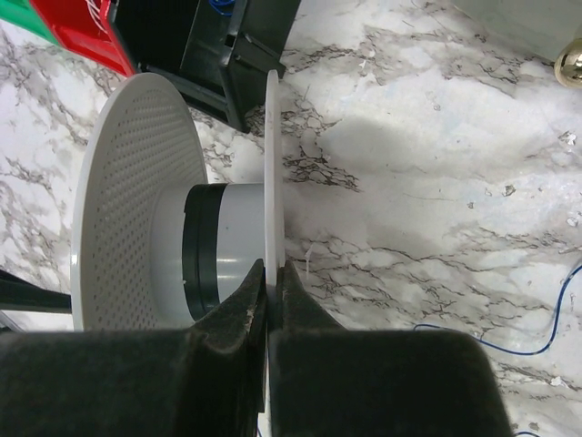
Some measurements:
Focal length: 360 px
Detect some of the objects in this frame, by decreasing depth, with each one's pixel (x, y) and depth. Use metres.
1. red plastic bin: [71, 22], 0.350 m
2. black plastic bin: [220, 64], 0.235 m

